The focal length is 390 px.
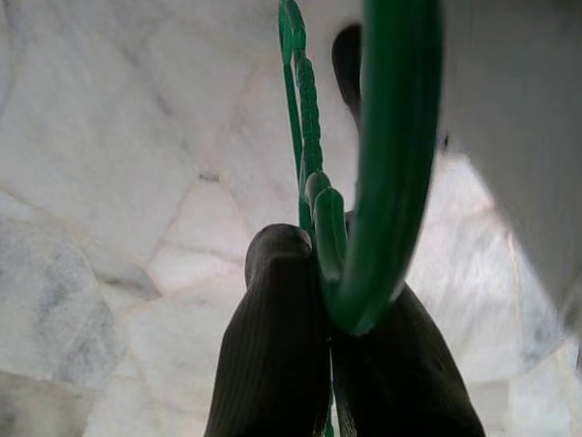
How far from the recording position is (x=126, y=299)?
69.8 centimetres

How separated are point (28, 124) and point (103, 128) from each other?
12.3 centimetres

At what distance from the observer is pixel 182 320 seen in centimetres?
70.4

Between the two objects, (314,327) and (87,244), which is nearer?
(314,327)

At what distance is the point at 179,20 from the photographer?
1.779 feet

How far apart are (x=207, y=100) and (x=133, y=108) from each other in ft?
0.384

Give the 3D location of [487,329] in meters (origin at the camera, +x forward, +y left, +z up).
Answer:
(0.684, -0.343, -0.195)

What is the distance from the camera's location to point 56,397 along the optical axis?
78.3 centimetres

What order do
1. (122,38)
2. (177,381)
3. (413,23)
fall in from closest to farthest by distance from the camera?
(413,23), (122,38), (177,381)

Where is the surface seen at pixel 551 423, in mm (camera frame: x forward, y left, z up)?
(739, -491, -386)

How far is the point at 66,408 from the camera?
0.792 m

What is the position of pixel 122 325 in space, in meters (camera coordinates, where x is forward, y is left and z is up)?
(0.716, 0.310, -0.196)

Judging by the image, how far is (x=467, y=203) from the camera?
593 millimetres

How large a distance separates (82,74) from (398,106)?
640 mm

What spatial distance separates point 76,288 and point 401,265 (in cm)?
75.6

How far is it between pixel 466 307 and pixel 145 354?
0.587m

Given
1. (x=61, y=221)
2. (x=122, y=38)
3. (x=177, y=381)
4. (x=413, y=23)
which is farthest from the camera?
(x=177, y=381)

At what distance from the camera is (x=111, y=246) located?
0.665 metres

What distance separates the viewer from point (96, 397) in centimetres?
77.6

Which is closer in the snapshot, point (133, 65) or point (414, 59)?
point (414, 59)

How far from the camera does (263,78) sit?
1.819 feet

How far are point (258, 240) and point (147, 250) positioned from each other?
0.620 meters

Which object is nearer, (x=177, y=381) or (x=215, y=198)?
(x=215, y=198)
